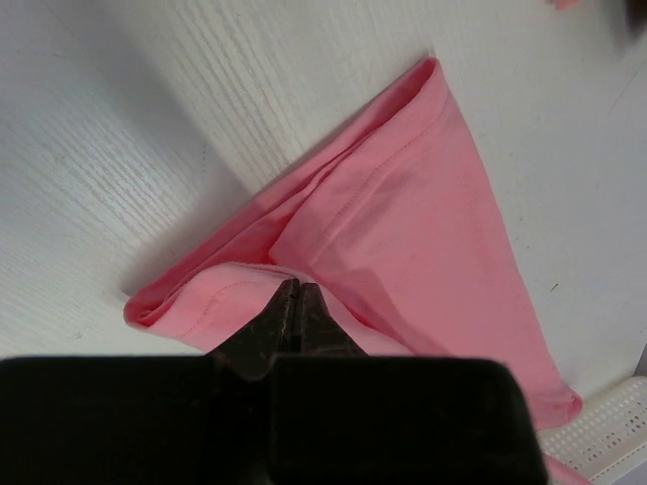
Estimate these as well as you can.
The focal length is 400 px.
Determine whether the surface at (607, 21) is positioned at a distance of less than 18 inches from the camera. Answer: yes
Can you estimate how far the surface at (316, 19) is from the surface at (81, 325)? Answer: 7.1 inches
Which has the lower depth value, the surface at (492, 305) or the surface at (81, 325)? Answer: the surface at (81, 325)
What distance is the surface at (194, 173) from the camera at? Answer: 6.9 inches
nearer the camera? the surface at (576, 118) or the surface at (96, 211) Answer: the surface at (96, 211)
